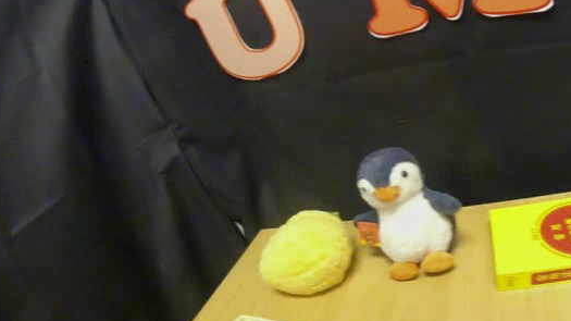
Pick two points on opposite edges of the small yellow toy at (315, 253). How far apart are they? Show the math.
True span ≈ 14.0 cm
Endpoints: (265, 246), (350, 258)
Apparent span = sqrt((350 - 265)^2 + (258 - 246)^2) = 86 px
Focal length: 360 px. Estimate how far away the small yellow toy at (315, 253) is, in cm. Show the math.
Depth = focal length * true span / apparent span = 360 * 14.0 / 86 = 58.6 cm
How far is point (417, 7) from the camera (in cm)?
54.8
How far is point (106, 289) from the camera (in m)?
0.833
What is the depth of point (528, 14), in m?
0.475
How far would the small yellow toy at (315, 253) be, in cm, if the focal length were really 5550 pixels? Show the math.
Depth = focal length * true span / apparent span = 5550 * 14.0 / 86 = 903.5 cm
